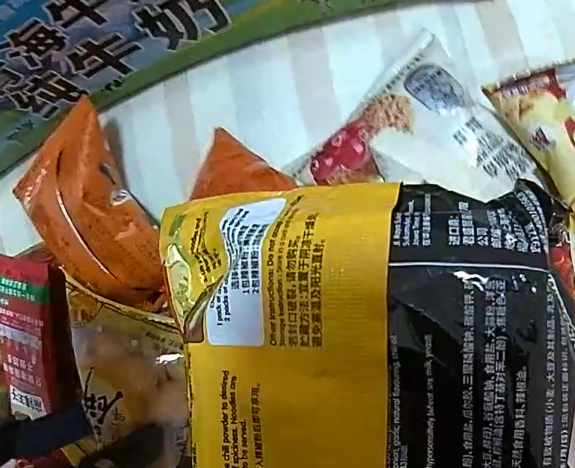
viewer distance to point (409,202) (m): 0.087
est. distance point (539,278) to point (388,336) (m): 0.029
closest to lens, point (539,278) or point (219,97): point (539,278)
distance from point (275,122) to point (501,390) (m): 0.170
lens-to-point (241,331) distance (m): 0.086
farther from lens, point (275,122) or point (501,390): point (275,122)
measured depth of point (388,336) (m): 0.077
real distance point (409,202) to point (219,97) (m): 0.166
